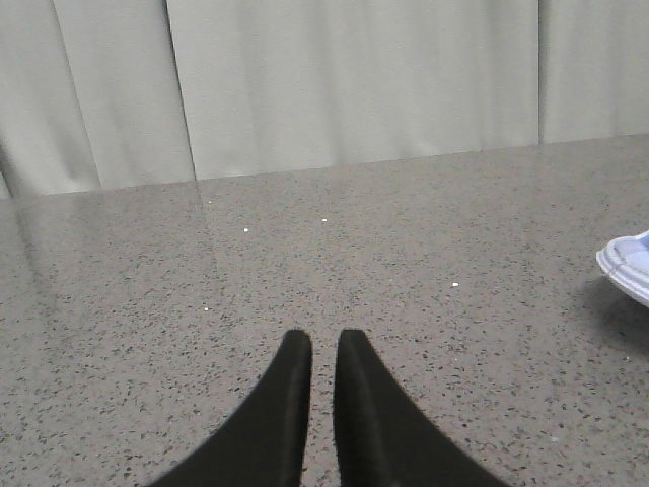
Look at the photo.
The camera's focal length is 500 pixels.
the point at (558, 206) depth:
43.5 centimeters
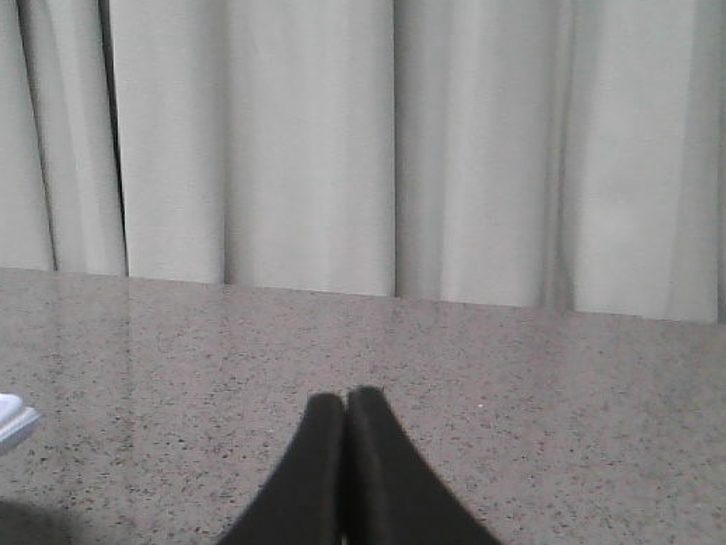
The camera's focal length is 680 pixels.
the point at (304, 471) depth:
8.7 centimeters
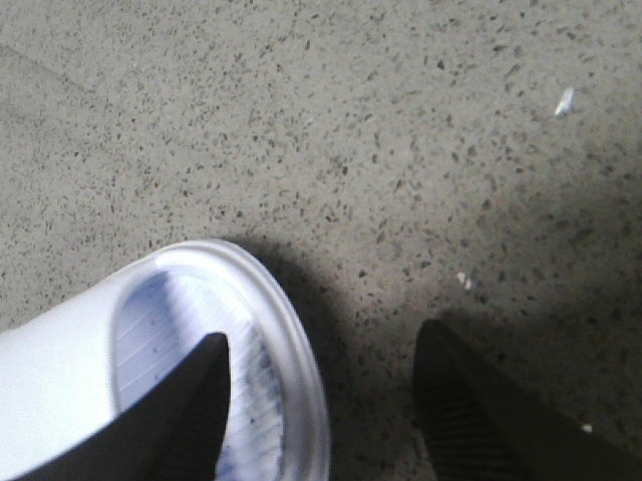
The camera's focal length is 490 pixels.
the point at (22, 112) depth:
28.2 centimeters
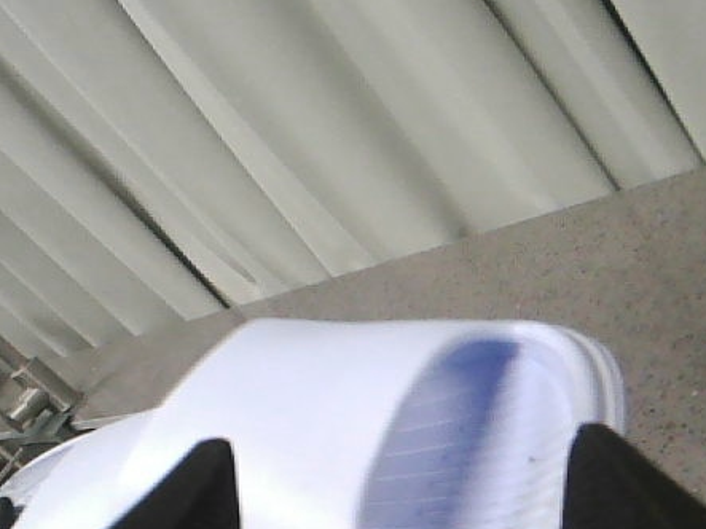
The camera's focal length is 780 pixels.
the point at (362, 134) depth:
72.8 centimeters
